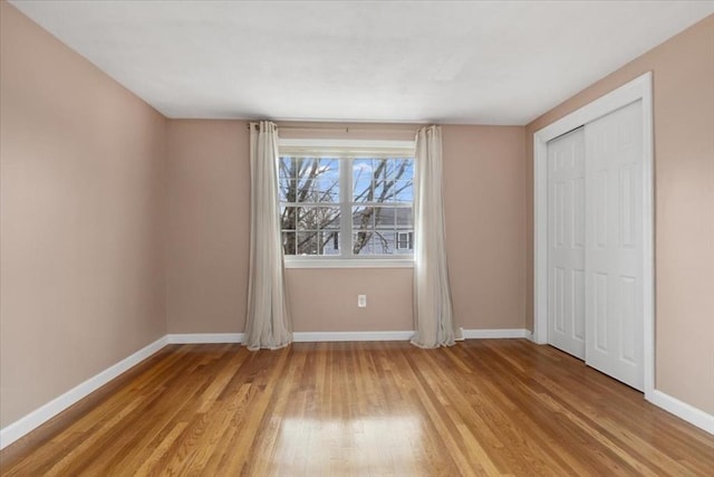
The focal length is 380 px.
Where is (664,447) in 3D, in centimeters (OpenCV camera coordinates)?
(167, 113, 206)

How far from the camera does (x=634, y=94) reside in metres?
2.78

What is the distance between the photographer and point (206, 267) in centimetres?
416

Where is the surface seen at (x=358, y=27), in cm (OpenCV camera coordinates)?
(1, -129, 232)

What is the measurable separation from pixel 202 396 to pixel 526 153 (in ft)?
13.3

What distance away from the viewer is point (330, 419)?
7.91 feet

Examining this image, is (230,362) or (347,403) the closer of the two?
(347,403)

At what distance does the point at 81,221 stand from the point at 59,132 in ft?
2.06

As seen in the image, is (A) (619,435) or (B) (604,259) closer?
(A) (619,435)

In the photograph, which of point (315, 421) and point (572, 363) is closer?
point (315, 421)

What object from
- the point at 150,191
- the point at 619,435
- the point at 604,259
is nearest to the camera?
the point at 619,435

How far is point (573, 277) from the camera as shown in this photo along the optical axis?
3637 mm

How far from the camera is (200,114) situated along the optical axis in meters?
3.99

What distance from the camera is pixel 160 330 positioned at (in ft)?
13.1

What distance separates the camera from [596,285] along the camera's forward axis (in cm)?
327

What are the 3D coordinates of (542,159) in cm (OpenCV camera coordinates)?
(199, -85, 408)

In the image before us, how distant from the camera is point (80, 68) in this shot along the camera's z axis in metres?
2.71

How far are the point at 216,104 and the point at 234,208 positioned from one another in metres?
1.08

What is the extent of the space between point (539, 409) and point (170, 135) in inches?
168

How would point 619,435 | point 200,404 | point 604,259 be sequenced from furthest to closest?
point 604,259 > point 200,404 > point 619,435

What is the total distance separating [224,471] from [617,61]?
3.66 meters

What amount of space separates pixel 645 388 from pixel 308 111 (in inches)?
143

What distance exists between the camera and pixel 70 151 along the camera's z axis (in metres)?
2.63
